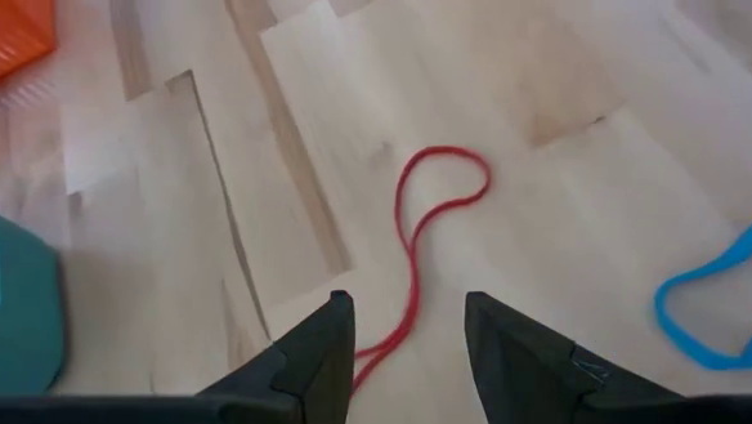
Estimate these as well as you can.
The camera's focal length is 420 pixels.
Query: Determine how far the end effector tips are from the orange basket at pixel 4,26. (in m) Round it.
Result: 0.31 metres
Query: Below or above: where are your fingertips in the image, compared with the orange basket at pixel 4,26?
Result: below
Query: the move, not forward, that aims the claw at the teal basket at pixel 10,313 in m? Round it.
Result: left: 0.15 metres and down: 0.03 metres
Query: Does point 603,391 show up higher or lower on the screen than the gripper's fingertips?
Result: lower
